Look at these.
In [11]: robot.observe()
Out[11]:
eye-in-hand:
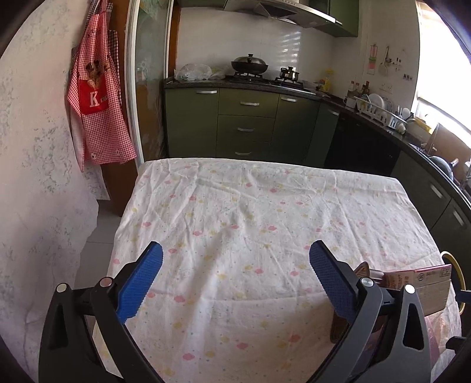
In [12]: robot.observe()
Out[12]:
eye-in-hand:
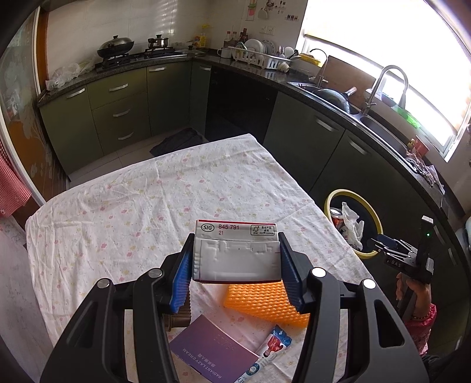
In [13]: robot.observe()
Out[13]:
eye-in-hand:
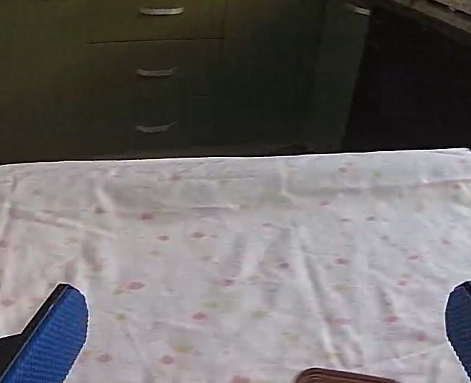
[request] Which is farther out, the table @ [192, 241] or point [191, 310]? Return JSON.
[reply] {"answer": "table @ [192, 241]"}
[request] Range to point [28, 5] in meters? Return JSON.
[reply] {"answer_m": 1.218}
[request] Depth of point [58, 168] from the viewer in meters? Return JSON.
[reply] {"answer_m": 0.403}
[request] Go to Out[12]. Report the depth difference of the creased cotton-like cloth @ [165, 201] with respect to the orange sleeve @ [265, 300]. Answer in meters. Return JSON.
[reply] {"answer_m": 0.113}
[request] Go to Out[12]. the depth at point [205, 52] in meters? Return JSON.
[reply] {"answer_m": 1.395}
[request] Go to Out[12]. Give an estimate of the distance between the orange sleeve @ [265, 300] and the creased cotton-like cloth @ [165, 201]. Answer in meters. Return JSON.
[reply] {"answer_m": 0.244}
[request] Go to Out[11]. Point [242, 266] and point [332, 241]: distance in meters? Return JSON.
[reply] {"answer_m": 0.134}
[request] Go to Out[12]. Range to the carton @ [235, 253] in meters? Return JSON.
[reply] {"answer_m": 0.096}
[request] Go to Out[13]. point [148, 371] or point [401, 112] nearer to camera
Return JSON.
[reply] {"answer": "point [148, 371]"}
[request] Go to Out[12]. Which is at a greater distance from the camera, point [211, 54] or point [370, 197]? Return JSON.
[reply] {"answer": "point [211, 54]"}
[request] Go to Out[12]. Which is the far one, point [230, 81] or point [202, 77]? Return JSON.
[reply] {"answer": "point [202, 77]"}
